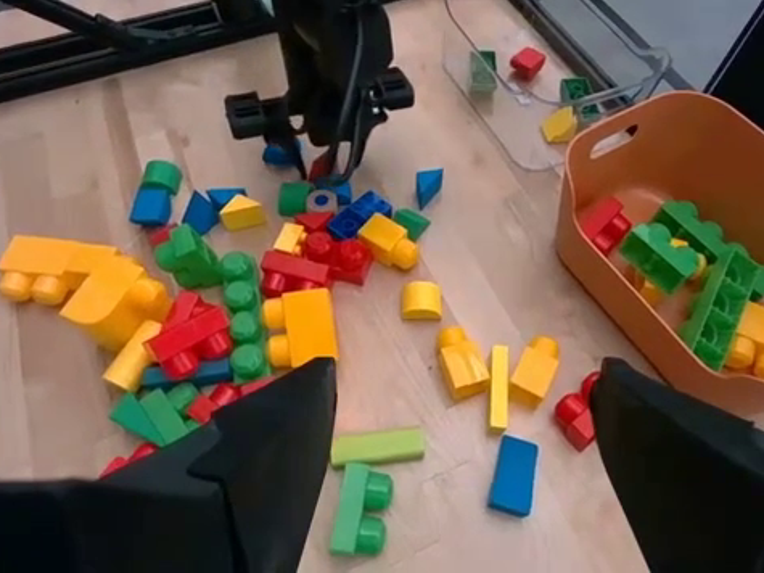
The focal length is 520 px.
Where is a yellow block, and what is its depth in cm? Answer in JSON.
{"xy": [539, 358], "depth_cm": 44.7}
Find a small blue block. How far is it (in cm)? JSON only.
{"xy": [150, 210], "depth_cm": 52.3}
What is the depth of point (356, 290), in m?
0.51
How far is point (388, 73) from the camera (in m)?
0.53
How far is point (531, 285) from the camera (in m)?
0.52
